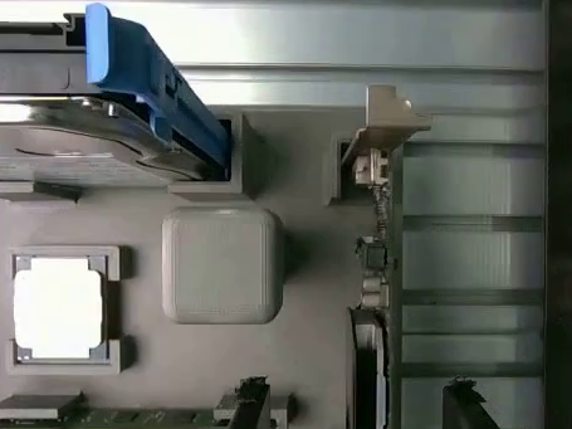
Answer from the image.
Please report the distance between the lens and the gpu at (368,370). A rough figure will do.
About 0.18 meters.

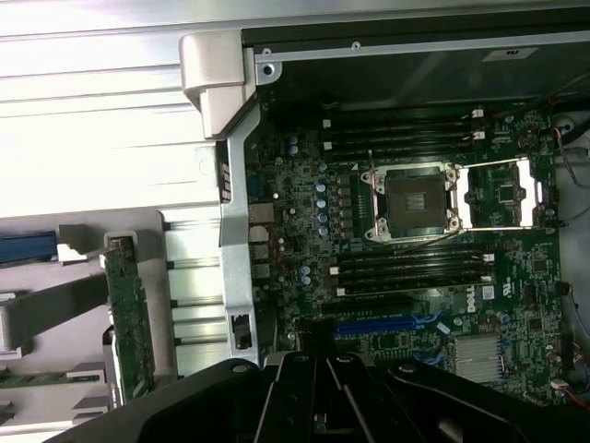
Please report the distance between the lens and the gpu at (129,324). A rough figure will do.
About 0.31 meters.

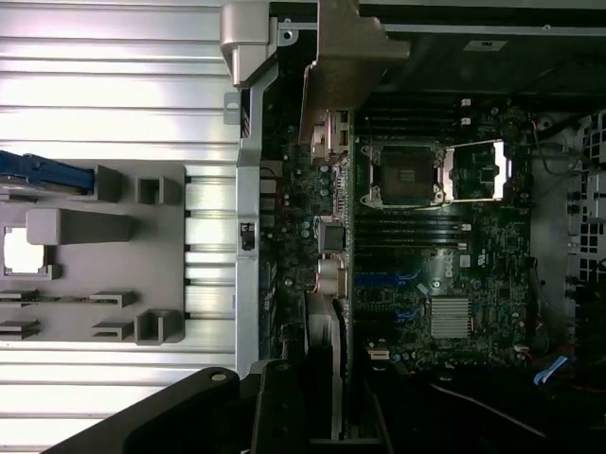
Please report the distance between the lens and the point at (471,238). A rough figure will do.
About 0.42 meters.

